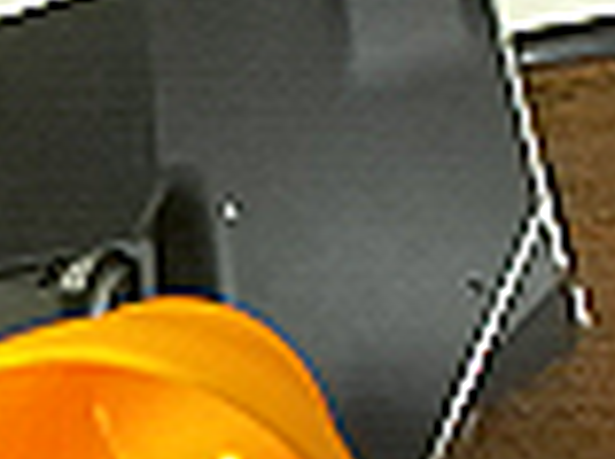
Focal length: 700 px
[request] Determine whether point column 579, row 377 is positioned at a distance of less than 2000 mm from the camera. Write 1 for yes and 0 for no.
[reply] 1
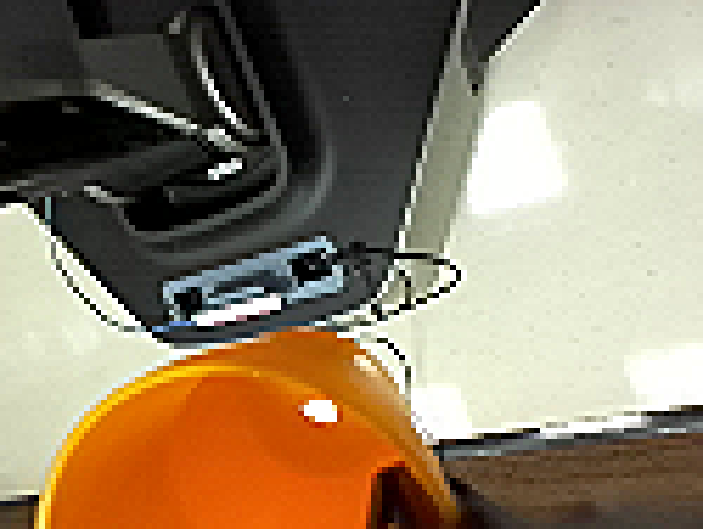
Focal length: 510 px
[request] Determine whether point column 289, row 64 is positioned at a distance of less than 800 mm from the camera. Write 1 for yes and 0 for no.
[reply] 1
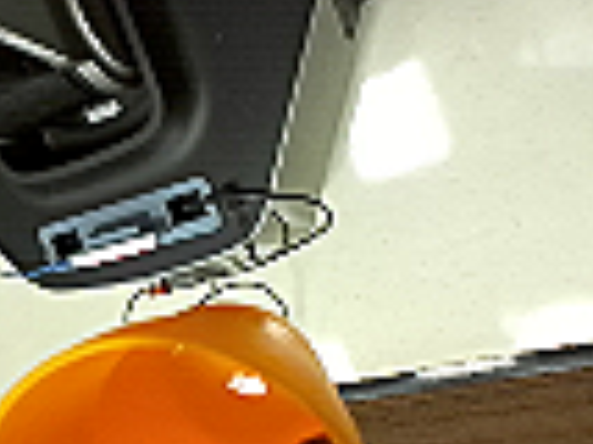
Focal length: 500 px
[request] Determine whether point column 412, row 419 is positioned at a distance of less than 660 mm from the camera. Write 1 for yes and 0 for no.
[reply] 0
